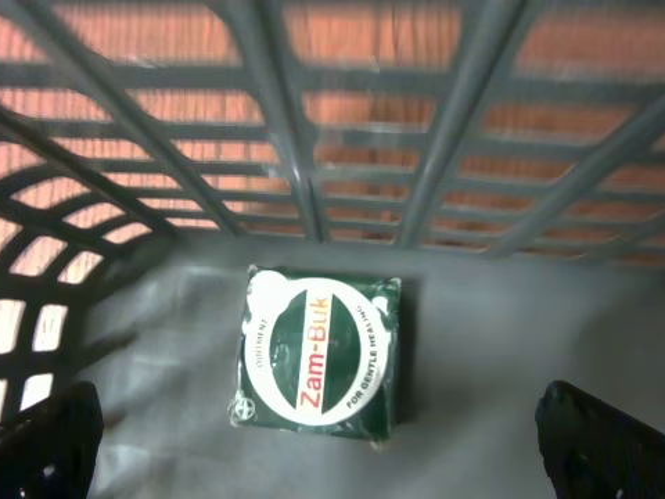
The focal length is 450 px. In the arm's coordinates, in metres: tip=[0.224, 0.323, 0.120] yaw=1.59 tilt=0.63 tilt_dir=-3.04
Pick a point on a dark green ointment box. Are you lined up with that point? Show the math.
Dark green ointment box: at (320, 319)
Spot straight below the gripper: (326, 373)
Offset right in the image ≈ -0.002 m
Offset up in the image ≈ 0.020 m
Image right, in the arm's axes = (cos(yaw), sin(yaw)) = (cos(1.59), sin(1.59)) = (-0.019, 1.000)
Image up, in the arm's axes = (-sin(yaw), cos(yaw)) = (-1.000, -0.019)
Move = offset right × image right + offset up × image up = -0.002 × (-0.019, 1.000) + 0.020 × (-1.000, -0.019) = (-0.020, -0.002) m
New position = tip + move = (0.224, 0.323) + (-0.020, -0.002) = (0.204, 0.321) m
Distance to move = √((-0.020)² + (-0.002)²) = 0.02010 m
Lined up (within 0.02 m)? 0.02010 ≥ 0.02, so no
